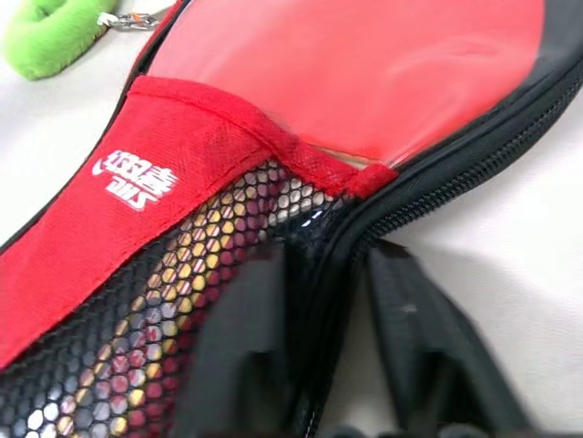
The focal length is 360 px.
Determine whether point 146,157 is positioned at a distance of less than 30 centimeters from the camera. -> yes
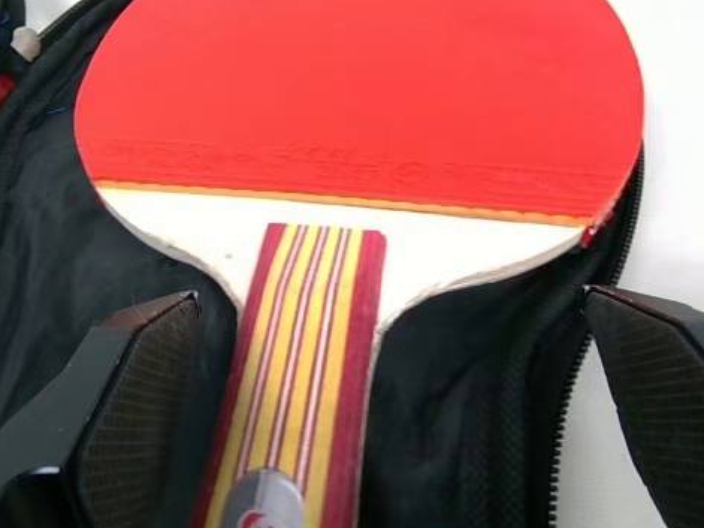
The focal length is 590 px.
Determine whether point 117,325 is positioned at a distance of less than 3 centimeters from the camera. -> no
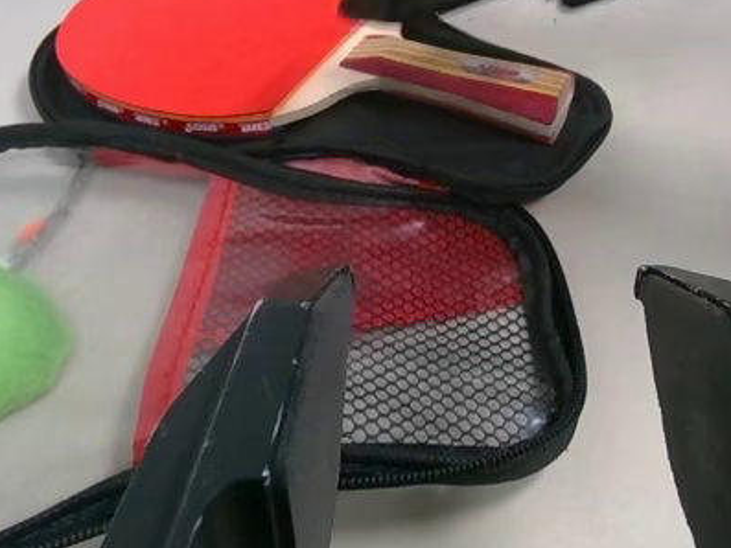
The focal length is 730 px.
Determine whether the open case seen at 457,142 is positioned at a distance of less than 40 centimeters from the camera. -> yes
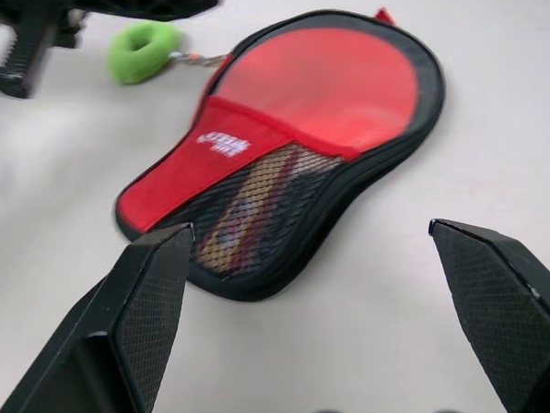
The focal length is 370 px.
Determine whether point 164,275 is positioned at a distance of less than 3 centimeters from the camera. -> no
